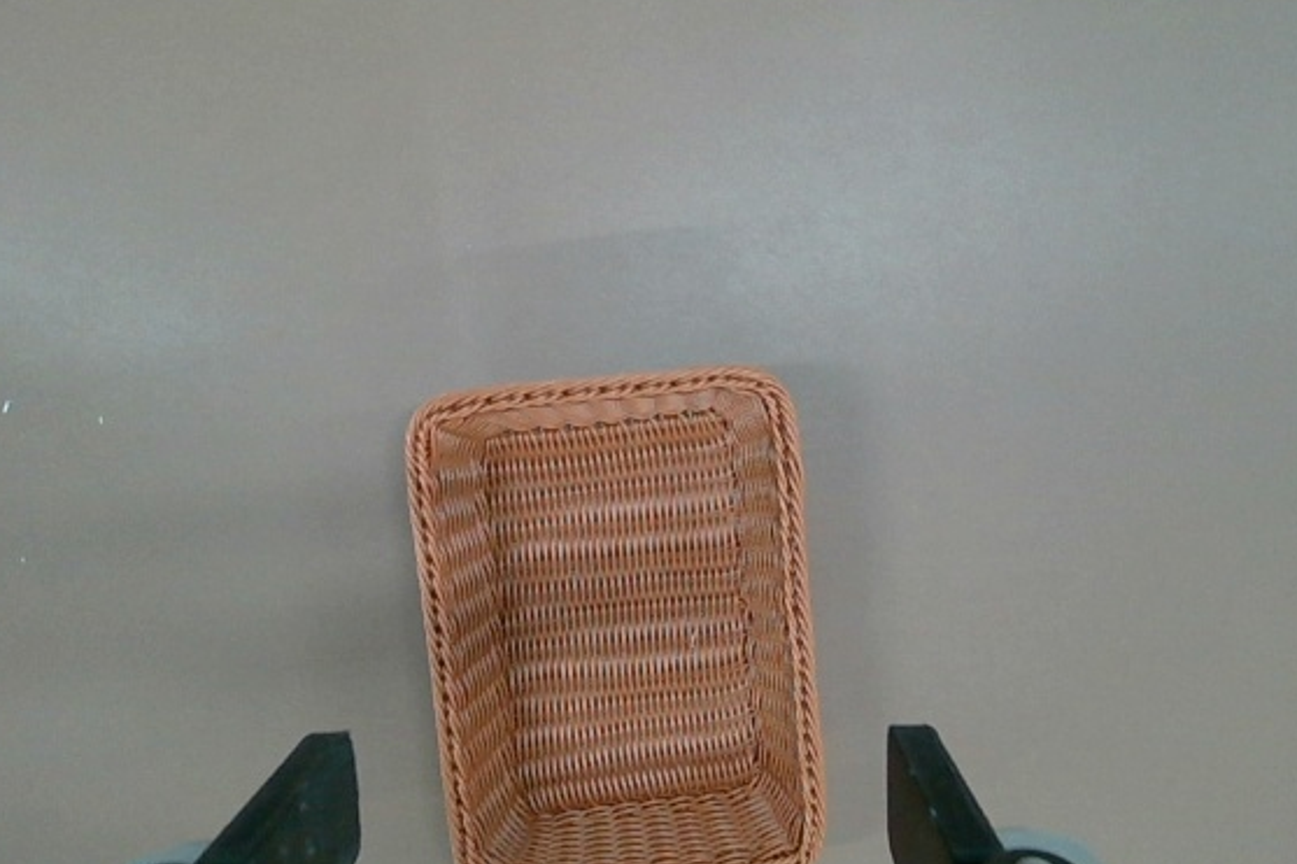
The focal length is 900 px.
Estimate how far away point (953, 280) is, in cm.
60.4
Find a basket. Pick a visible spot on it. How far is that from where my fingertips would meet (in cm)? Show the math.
Where the fingertips would meet: at (624, 744), depth ≈ 16.4 cm
Basket: at (608, 522), depth ≈ 61.4 cm
Ahead = object depth - fingertip depth = 61.4 - 16.4 = 45.0 cm
Right of the fingertips ≈ -4.0 cm
Down from the fingertips ≈ 1.3 cm
Distance = √(ahead² + right² + down²) = √(45.0² + (-4.0)² + 1.3²) = 45.2 cm
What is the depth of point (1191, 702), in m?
0.629
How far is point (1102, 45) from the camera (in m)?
0.589
